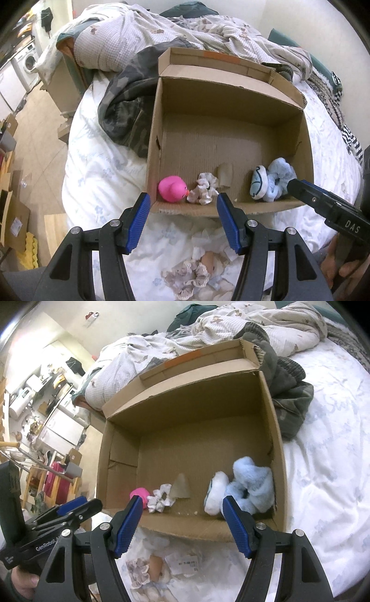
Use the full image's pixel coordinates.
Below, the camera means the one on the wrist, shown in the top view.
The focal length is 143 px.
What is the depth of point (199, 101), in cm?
24.0
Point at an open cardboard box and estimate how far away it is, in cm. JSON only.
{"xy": [231, 120], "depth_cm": 29.3}
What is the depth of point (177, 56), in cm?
29.7
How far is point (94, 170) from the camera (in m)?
0.240
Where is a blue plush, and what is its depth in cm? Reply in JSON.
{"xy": [271, 179], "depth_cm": 23.8}
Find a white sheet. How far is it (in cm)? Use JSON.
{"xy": [97, 166], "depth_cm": 24.2}
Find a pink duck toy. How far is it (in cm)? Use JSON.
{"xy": [172, 189], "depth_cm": 21.4}
